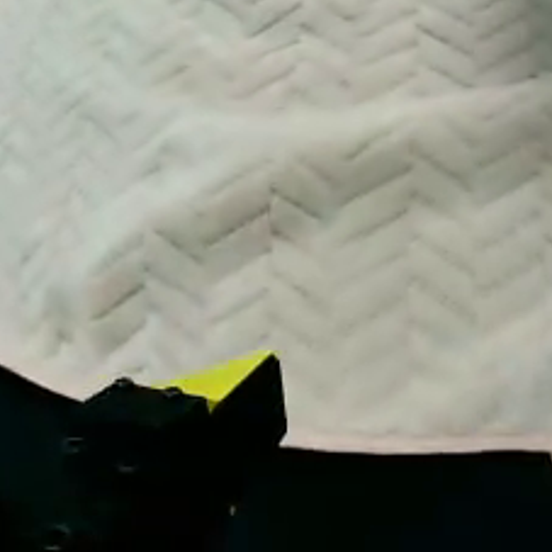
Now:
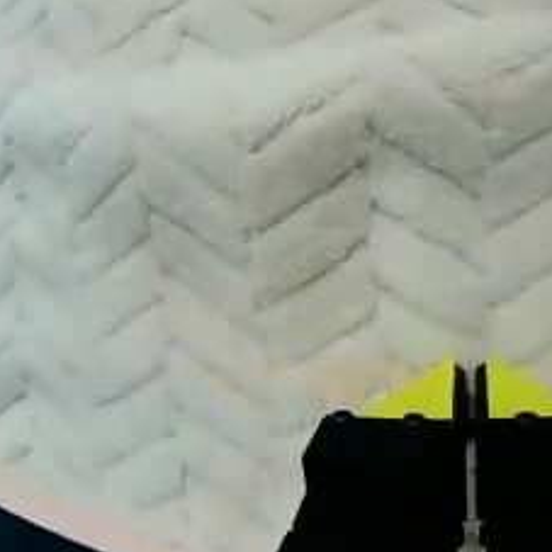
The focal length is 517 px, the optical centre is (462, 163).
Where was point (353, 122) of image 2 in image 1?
[404, 145]
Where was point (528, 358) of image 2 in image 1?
[498, 282]
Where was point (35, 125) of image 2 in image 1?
[183, 141]
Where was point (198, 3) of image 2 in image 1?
[301, 75]
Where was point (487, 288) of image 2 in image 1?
[476, 237]
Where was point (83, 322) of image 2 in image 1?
[220, 264]
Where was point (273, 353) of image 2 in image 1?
[352, 276]
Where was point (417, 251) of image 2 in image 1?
[436, 216]
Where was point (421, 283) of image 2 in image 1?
[439, 234]
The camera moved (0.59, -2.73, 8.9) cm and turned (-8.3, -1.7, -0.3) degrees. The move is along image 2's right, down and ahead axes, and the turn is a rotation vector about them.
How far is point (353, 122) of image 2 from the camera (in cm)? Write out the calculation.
Match in image 1: (404, 145)
Lens distortion: small
Corrected for the turn = (404, 145) rotated by (8.3, 1.7, 0.3) degrees = (419, 69)
Parallax in x = 419 - 353 = 66 px
Pixels from centre = 419 - 462 = -43 px
Depth = (focal length · move right - pixels from centre · move ahead) / parallax = (517 · 0.59 - (-43) · 8.9) / 66 = (305.03 - (-382.7)) / 66 = 687.73 / 66 = 10.4 cm
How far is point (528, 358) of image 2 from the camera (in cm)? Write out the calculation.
Match in image 1: (498, 282)
Lens distortion: too large to triangulate
Estimated depth ≈ 10.7 cm
